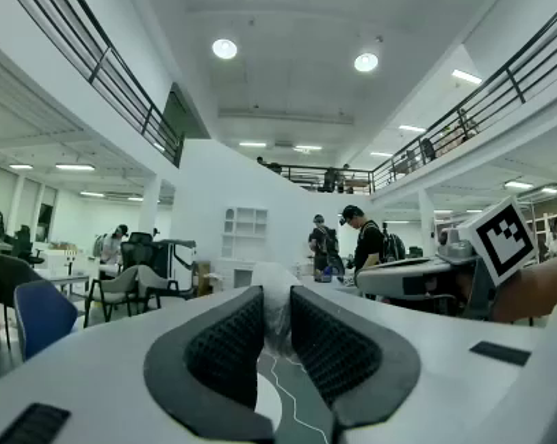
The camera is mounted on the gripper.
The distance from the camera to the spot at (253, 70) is 225.6 inches.
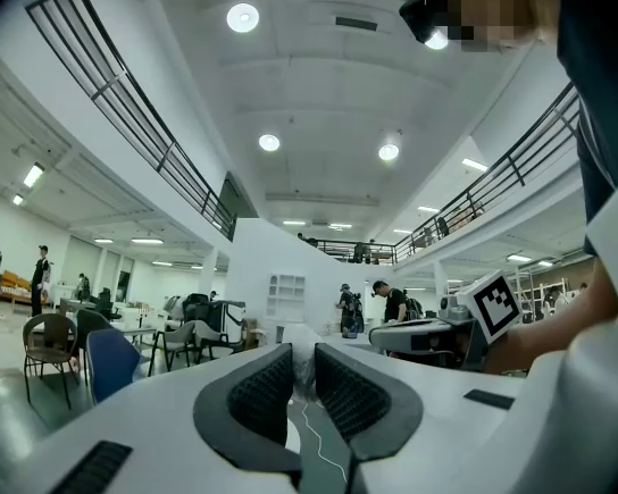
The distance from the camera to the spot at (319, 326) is 189.0 inches.
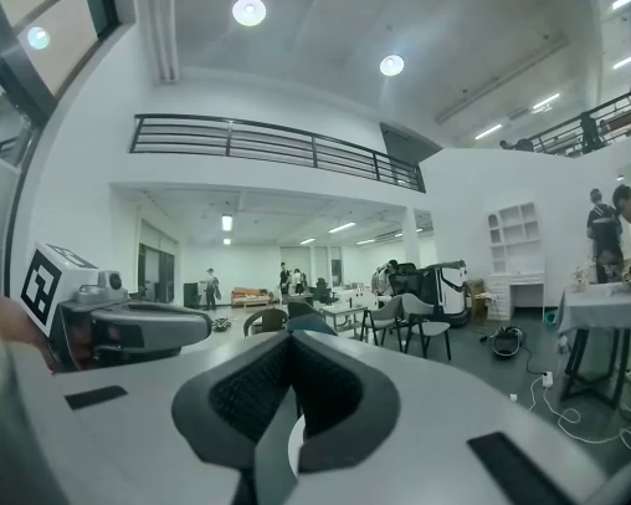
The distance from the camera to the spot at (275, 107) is 140.0 inches.
